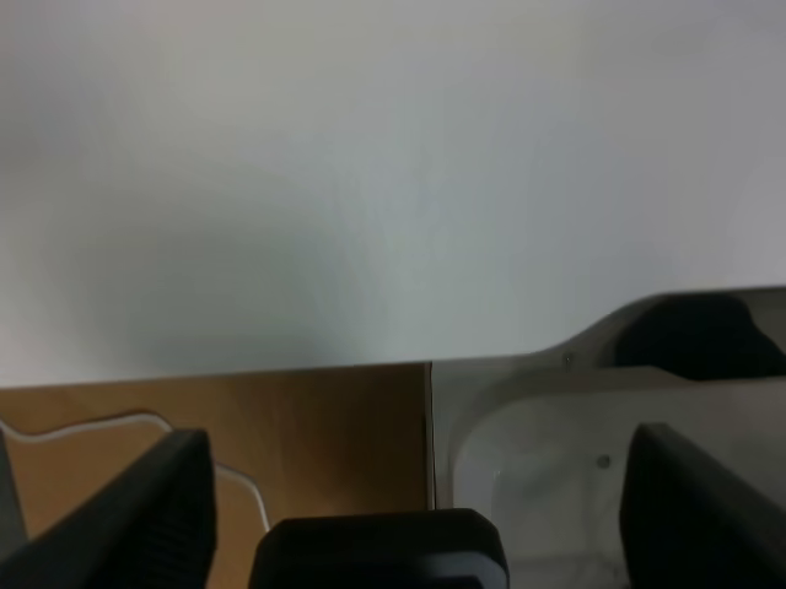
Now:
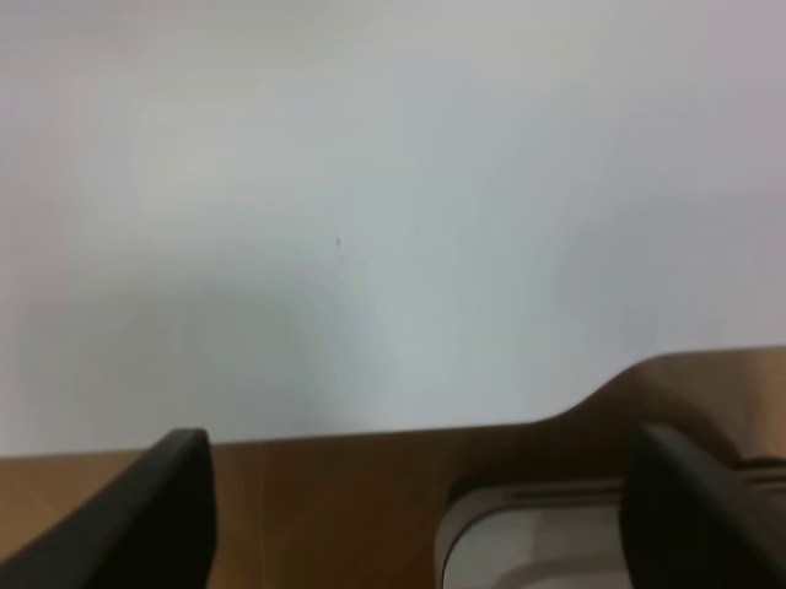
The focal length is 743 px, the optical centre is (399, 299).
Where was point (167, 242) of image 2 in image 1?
[151, 203]
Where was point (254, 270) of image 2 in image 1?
[247, 237]
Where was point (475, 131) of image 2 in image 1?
[485, 82]
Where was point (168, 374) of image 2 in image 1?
[168, 333]
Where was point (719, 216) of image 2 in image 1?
[739, 177]
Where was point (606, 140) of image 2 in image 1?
[629, 92]
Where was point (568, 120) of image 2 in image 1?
[590, 68]
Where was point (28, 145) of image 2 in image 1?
out of view
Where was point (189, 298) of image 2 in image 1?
[181, 260]
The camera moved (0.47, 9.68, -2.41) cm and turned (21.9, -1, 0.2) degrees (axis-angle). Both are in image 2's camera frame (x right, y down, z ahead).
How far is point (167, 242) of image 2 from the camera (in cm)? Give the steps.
Same point in image 1: (151, 203)
Lens distortion: small
Corrected for the turn = (151, 203) rotated by (-21.9, 1, -0.2) degrees = (160, 492)
Shift in y = 492 - 242 = 250 px
Pixels from centre = 492 - 299 = 193 px
Depth = (focal length * move down - pixels from centre * move ahead) / shift = (743 * 9.68 - 193 * (-2.41)) / 250 = (7192.24 - (-465.13)) / 250 = 7657.37 / 250 = 30.6 cm
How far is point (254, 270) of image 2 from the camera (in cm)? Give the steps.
Same point in image 1: (247, 237)
Lens distortion: small
Corrected for the turn = (247, 237) rotated by (-21.9, 1, -0.2) degrees = (255, 528)
Shift in y = 528 - 270 = 258 px
Pixels from centre = 528 - 299 = 229 px
Depth = (focal length * move down - pixels from centre * move ahead) / shift = (743 * 9.68 - 229 * (-2.41)) / 258 = (7192.24 - (-551.89)) / 258 = 7744.13 / 258 = 30.0 cm
